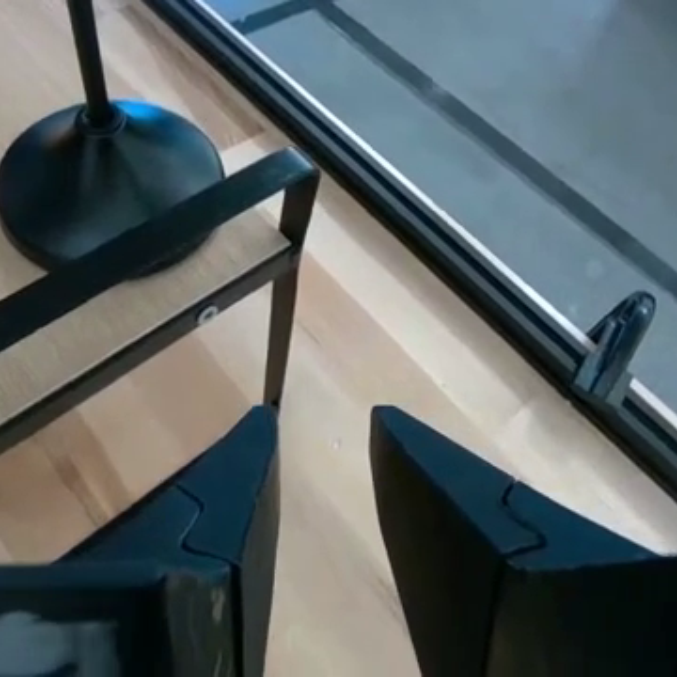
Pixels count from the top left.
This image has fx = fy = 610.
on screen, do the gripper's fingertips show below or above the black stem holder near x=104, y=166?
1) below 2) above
1
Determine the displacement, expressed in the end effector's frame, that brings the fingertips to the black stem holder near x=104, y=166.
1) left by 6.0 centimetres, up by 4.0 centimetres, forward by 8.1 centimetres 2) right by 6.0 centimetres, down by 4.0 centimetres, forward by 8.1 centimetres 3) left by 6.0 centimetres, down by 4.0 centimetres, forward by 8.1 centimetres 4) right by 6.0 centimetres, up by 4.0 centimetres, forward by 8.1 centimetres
1
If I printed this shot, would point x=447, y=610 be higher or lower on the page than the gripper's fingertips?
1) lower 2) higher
1
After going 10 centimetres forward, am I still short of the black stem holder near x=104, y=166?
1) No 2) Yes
1
